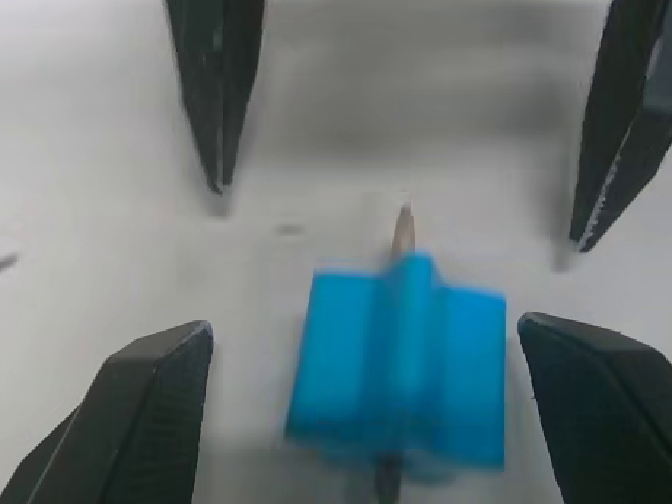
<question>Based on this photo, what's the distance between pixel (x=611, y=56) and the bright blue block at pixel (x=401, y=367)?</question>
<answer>about 3 inches</answer>
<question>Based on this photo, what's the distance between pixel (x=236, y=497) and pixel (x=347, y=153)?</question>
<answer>about 3 inches</answer>
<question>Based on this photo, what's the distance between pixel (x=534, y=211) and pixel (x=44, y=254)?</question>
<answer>about 4 inches</answer>
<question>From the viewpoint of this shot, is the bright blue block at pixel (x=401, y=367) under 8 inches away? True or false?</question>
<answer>true</answer>
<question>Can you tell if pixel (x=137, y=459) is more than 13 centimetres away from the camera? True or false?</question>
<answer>false</answer>
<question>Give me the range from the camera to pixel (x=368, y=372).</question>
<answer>about 3 inches</answer>
